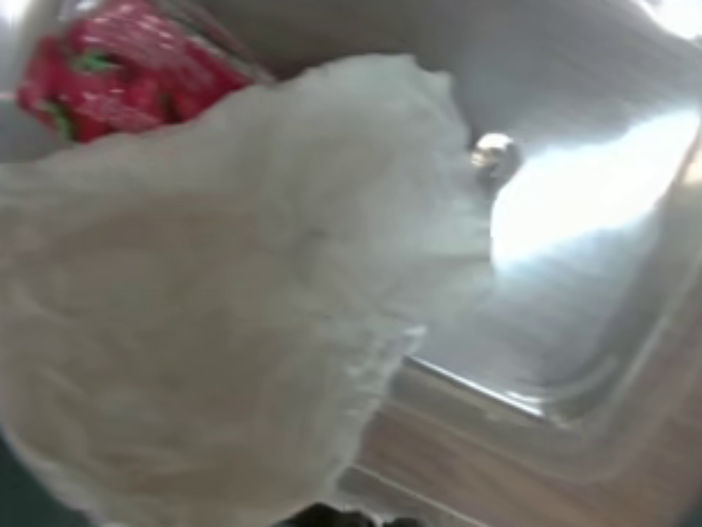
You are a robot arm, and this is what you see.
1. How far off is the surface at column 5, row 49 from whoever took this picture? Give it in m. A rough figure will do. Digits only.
0.28
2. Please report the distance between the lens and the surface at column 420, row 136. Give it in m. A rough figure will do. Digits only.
0.21
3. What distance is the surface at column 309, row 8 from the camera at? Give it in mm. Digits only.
265
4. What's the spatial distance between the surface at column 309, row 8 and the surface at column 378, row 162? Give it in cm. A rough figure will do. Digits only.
8
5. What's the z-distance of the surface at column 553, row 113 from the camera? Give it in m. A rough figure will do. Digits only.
0.26
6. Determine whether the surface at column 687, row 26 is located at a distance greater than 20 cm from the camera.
Yes
